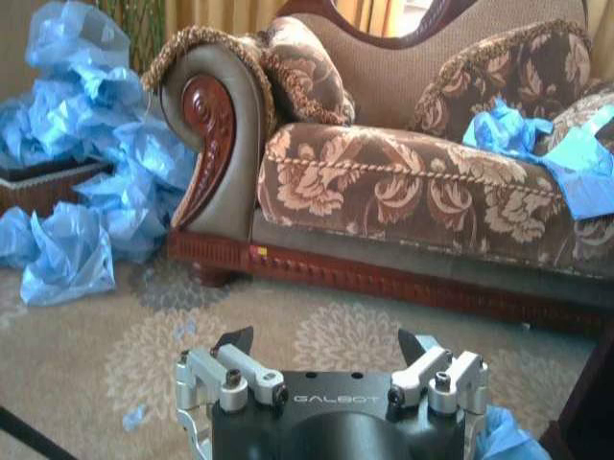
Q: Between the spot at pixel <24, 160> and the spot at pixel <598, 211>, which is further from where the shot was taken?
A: the spot at pixel <24, 160>
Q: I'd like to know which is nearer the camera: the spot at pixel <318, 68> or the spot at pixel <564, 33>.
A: the spot at pixel <318, 68>
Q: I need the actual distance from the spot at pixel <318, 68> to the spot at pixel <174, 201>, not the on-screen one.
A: roughly 0.71 m
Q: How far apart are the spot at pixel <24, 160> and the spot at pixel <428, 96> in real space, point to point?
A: roughly 1.62 m
